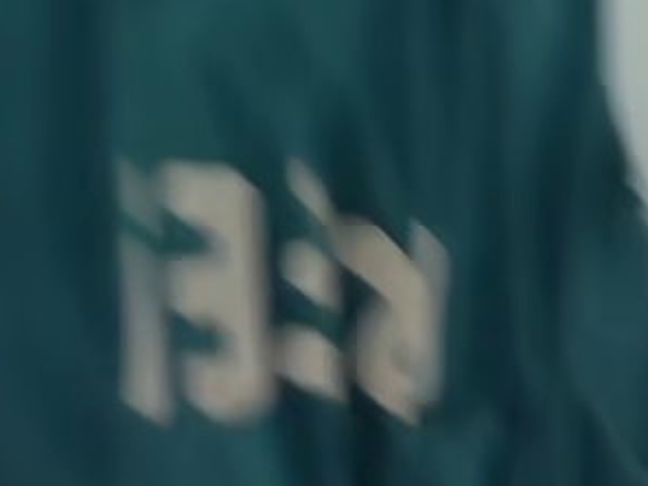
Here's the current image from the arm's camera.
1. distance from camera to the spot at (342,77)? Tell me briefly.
Somewhere near 34.5 cm.
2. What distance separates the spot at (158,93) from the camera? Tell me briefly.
Roughly 27.4 cm.
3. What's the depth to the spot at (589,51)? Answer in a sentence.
The spot at (589,51) sits about 47.0 cm away.
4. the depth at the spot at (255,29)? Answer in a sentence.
It's about 31.0 cm away.
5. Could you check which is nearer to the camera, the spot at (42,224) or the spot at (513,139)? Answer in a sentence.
It's the spot at (42,224).
